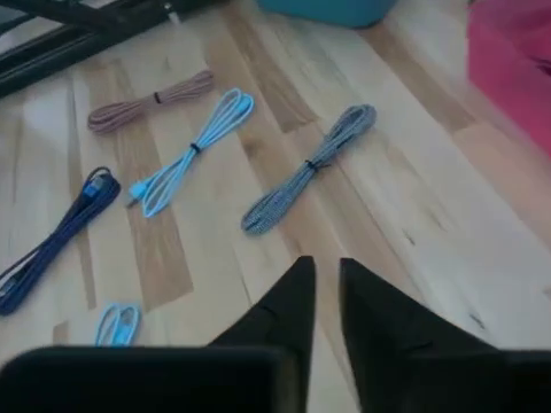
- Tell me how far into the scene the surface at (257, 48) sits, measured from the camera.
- approx. 45 cm
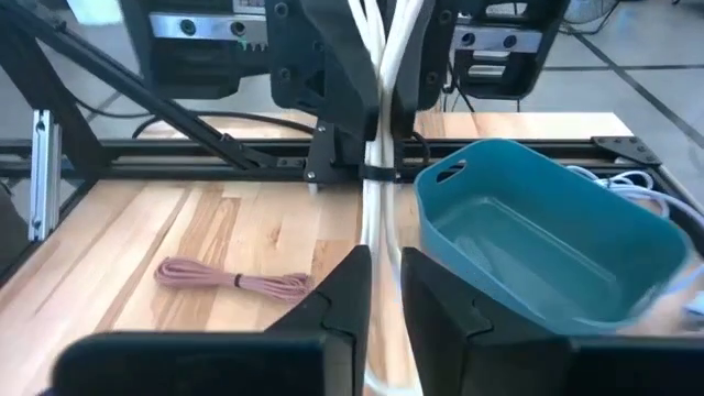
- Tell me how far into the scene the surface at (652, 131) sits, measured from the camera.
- approx. 212 cm
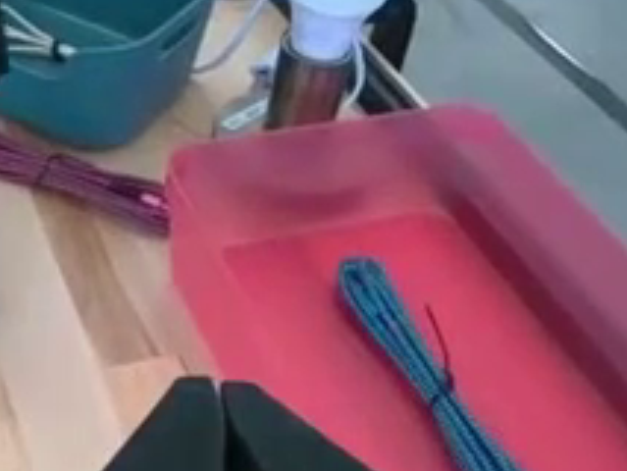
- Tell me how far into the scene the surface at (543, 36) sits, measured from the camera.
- approx. 268 cm
